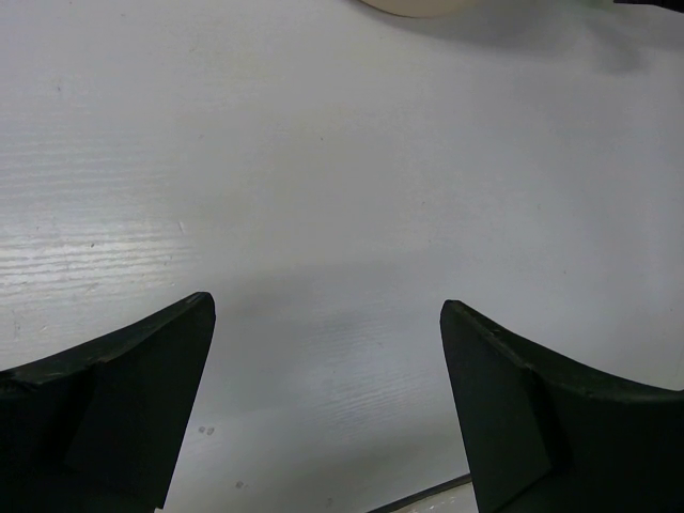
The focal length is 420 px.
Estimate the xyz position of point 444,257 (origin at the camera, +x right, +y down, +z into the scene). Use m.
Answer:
(0.077, -0.003, 0.317)

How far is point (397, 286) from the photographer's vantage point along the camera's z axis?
0.301m

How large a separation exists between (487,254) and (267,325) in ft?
0.596

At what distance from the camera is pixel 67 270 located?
0.227 metres

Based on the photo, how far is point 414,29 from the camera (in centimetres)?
31.8

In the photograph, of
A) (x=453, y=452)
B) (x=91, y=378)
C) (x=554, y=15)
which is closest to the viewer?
(x=91, y=378)

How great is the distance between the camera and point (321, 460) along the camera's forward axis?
0.897 ft

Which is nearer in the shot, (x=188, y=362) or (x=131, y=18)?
(x=188, y=362)

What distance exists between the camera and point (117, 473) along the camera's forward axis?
0.292ft

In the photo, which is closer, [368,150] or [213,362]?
[213,362]

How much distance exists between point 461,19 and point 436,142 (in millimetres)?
108

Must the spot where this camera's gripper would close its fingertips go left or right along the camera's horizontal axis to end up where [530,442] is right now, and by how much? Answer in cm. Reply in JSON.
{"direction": "right", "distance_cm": 4.2}

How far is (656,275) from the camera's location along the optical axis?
16.05 inches

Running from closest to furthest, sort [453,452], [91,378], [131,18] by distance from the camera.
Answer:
1. [91,378]
2. [131,18]
3. [453,452]

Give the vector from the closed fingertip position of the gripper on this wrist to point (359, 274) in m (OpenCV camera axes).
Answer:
(0.018, -0.007, 0.141)

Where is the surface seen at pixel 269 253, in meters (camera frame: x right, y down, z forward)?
(-0.046, -0.004, 0.269)

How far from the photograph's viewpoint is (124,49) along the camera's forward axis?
0.798 feet

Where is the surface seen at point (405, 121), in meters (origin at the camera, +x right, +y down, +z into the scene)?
(0.047, -0.103, 0.311)

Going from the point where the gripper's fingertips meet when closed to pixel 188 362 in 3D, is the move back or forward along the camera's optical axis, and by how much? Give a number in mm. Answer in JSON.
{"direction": "back", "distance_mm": 20}

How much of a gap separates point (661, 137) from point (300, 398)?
0.438 meters

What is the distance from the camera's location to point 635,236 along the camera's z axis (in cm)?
39.9

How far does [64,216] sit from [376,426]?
0.232 metres

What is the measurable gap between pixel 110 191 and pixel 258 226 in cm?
8.6

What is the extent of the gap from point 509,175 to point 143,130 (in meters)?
0.274

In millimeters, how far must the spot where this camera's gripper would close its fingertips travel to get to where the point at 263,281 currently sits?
125

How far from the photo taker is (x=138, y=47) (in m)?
0.246

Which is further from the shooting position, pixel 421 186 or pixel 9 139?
pixel 421 186
